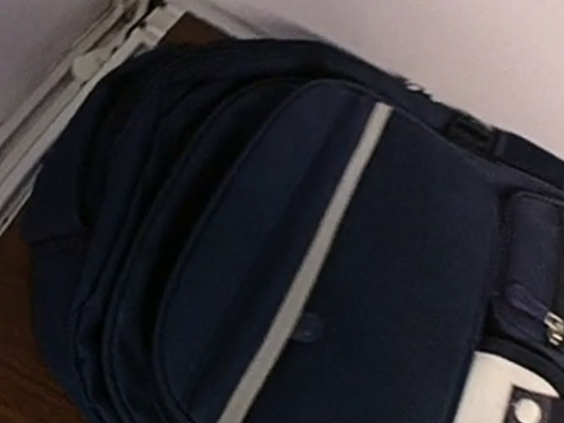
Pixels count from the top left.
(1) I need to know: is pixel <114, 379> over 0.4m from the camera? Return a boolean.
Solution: false
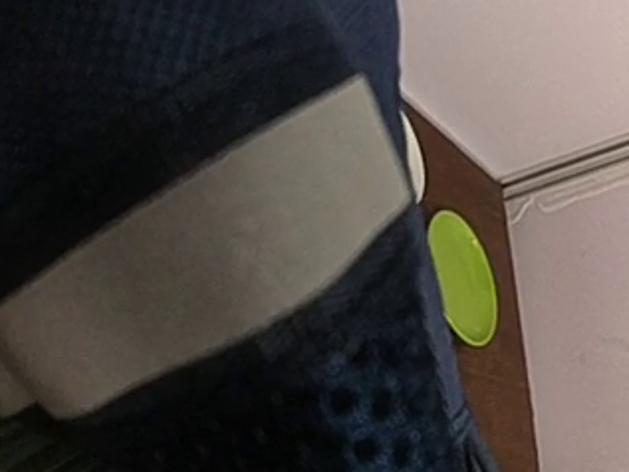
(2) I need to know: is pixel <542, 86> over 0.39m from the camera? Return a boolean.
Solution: true
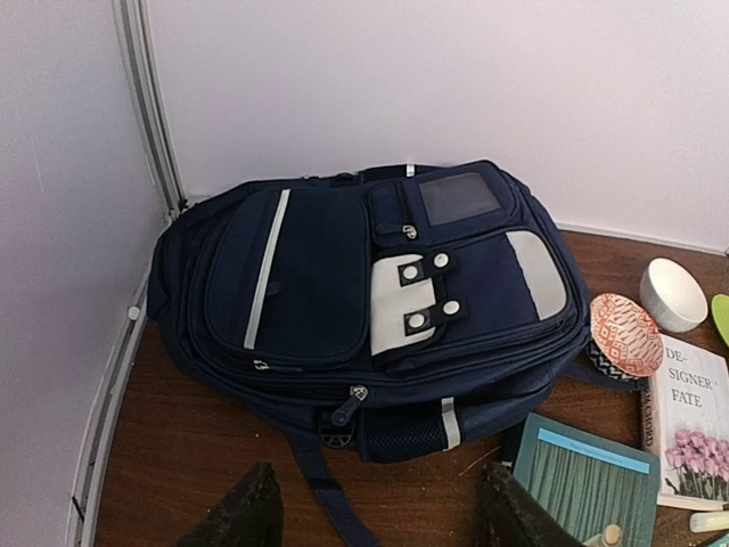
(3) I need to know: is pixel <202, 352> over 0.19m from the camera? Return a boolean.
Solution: true
